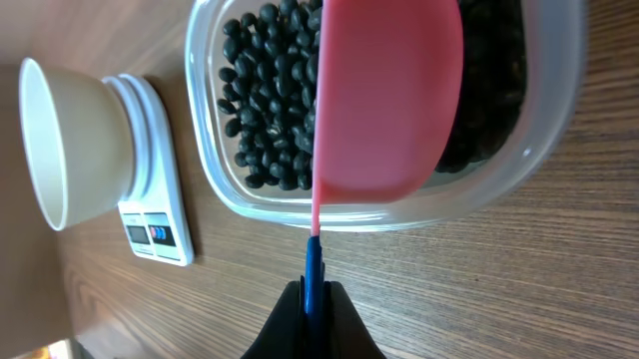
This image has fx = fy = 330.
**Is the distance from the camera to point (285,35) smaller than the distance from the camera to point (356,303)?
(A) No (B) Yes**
B

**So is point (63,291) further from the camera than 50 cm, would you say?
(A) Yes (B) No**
A

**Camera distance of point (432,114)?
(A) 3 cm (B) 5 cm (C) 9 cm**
C

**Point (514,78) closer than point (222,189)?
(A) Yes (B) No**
A

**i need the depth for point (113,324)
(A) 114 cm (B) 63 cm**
B

